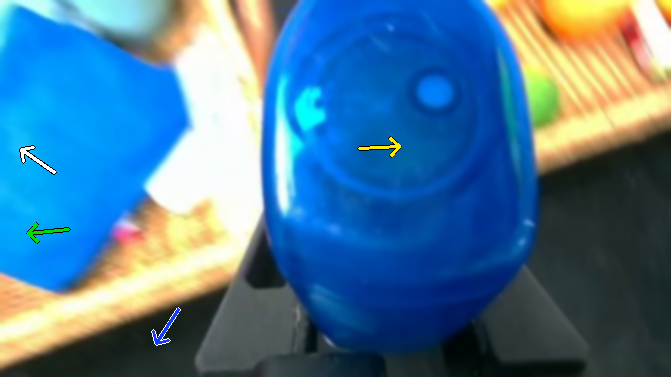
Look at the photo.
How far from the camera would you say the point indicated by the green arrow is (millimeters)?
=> 233 millimetres
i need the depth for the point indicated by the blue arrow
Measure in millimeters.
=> 251 millimetres
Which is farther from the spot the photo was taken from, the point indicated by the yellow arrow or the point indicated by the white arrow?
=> the point indicated by the white arrow
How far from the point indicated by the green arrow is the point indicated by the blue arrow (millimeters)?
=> 105 millimetres
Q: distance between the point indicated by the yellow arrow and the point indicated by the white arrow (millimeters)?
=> 275 millimetres
